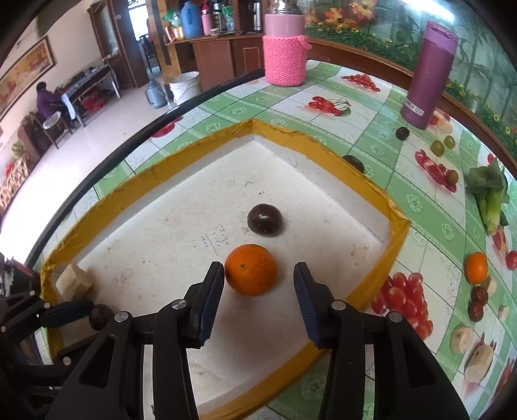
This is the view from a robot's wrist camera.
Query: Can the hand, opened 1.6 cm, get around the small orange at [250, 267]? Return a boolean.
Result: False
